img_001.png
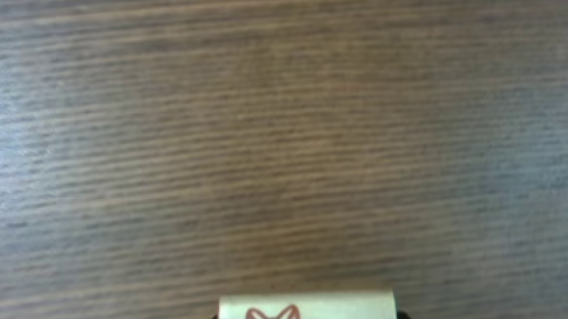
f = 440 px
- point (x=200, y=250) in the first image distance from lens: 4.8 in.
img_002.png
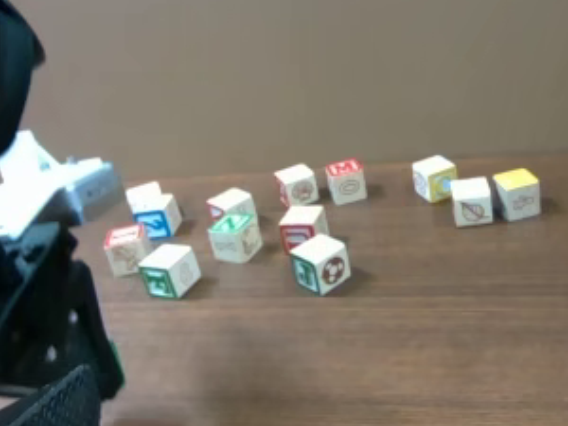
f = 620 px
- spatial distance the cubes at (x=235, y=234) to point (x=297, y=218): 2.0 in.
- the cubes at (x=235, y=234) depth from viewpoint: 20.1 in.
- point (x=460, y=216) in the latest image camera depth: 19.2 in.
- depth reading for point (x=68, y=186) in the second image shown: 13.3 in.
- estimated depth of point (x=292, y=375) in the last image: 15.1 in.
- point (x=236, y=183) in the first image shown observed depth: 4.8 in.
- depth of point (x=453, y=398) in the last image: 13.2 in.
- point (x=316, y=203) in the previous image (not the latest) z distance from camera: 4.9 in.
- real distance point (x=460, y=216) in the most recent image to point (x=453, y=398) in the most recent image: 7.5 in.
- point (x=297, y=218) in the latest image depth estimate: 19.8 in.
